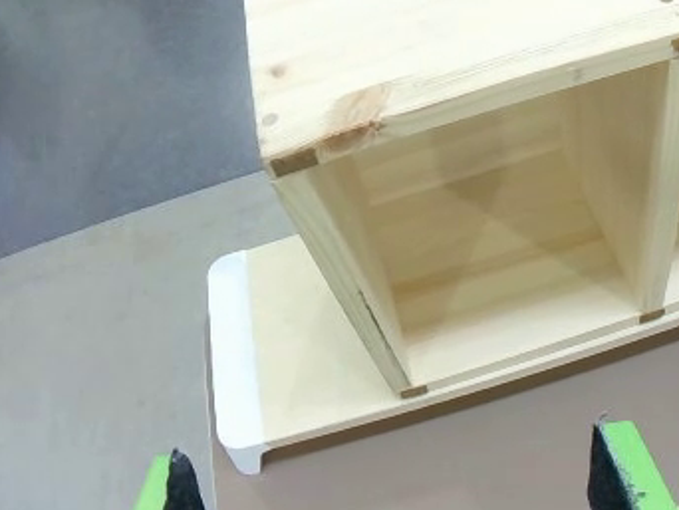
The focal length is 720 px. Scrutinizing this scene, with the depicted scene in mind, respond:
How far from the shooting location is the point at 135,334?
181.2 centimetres

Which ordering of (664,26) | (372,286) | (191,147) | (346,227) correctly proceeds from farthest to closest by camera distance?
(191,147)
(372,286)
(346,227)
(664,26)

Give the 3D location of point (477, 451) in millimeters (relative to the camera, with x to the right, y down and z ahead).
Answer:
(108, 158, 556)

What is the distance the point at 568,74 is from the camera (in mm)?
306

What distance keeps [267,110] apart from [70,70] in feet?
8.524

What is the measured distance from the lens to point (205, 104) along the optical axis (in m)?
2.253

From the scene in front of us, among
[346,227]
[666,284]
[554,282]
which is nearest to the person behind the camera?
[346,227]

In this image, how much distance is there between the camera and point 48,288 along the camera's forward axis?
6.562 ft

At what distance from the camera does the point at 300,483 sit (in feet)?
1.915

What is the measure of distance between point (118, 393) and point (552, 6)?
63.59 inches

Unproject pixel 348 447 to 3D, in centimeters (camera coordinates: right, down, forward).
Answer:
(0.5, 16.1, 59.0)

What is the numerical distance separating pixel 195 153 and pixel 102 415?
834 mm

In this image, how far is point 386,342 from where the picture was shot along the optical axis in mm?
459

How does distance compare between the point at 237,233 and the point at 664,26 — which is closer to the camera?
the point at 664,26

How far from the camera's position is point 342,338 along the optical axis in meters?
0.591

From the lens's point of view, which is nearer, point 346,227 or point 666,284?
point 346,227

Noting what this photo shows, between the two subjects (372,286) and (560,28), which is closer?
(560,28)

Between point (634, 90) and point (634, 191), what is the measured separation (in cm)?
8.5

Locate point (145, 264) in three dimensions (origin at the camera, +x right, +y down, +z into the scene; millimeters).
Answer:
(-534, 28, 1936)

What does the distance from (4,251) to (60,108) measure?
0.633 meters

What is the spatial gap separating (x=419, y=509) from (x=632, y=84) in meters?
0.358

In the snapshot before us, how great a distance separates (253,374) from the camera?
59.4cm

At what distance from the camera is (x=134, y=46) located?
8.472 ft
